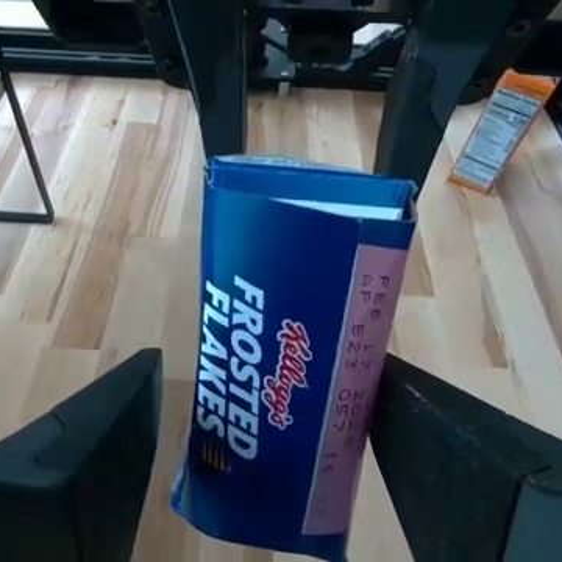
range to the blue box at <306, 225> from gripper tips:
4.0 cm.
